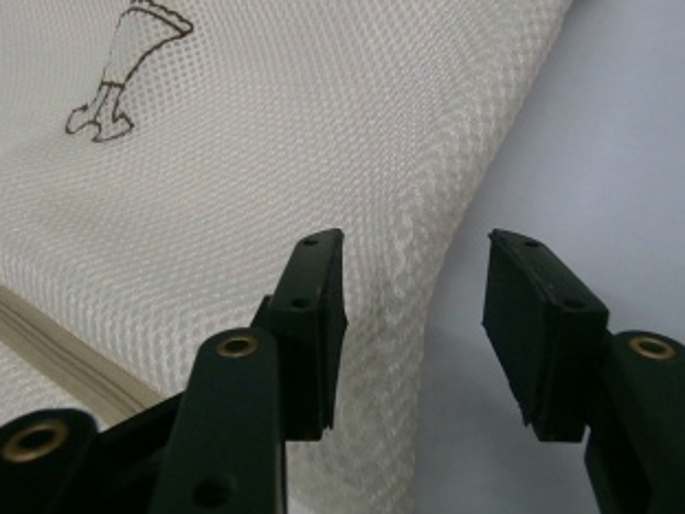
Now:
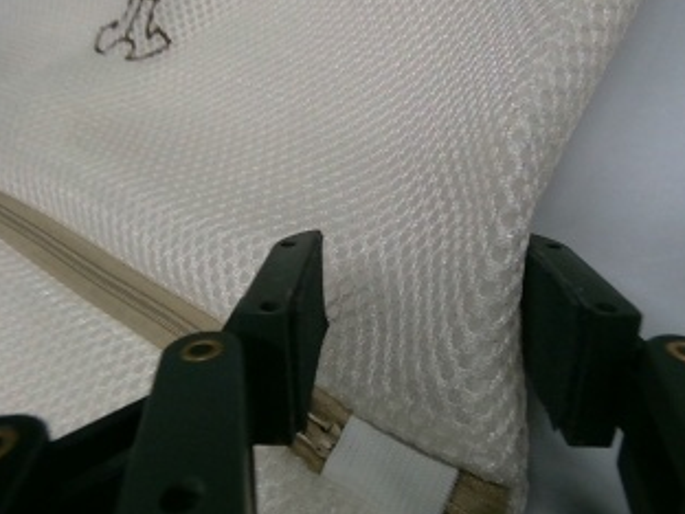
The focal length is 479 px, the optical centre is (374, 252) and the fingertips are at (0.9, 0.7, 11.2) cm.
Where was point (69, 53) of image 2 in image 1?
[41, 133]
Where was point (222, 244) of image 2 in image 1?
[167, 323]
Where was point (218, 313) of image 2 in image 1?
[159, 388]
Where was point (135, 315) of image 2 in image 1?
[76, 383]
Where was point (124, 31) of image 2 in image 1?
[92, 115]
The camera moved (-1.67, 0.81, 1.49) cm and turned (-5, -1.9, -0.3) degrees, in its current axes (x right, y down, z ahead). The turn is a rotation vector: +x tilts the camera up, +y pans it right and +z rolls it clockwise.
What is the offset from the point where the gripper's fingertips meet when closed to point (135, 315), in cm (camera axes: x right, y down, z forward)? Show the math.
In image 1: (76, 383)
Lens distortion: small
Corrected for the turn = (76, 383) rotated by (5, 1.9, 0.3) degrees = (102, 335)
Shift in x = 102 - 135 = -33 px
Pixels from centre = 102 - 374 = -272 px
Depth = (focal length * move right - pixels from centre * move ahead) / shift = (479 * (-1.67) - (-272) * 1.49) / (-33) = (-799.93 - (-405.28)) / (-33) = -394.65 / (-33) = 12.0 cm
Right of the camera = (x - centre x) * depth / focal length = (135 - 374) * 12.0 / 479 = -6.0 cm
Down from the camera = (y - centre y) * depth / focal length = (315 - 252) * 12.0 / 479 = 1.6 cm
Offset = (right, down, depth) - fingertips = (-6.0, 1.6, 12.0) - (0.9, 0.7, 11.2) = (-6.9, 0.9, 0.8) cm
Would closing now pinch that exact spot? no
